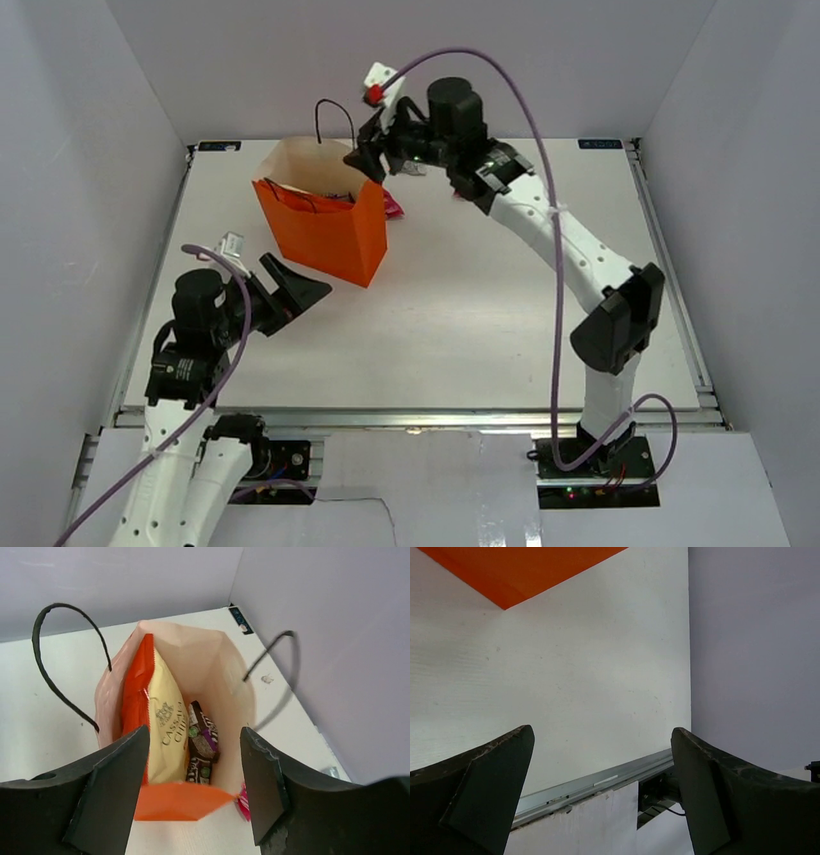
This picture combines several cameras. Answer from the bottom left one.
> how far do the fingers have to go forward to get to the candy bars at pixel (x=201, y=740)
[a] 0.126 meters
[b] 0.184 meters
a
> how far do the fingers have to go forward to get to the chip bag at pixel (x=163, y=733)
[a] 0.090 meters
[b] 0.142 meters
a
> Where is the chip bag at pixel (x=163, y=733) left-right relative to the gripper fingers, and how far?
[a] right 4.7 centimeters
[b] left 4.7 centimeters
b
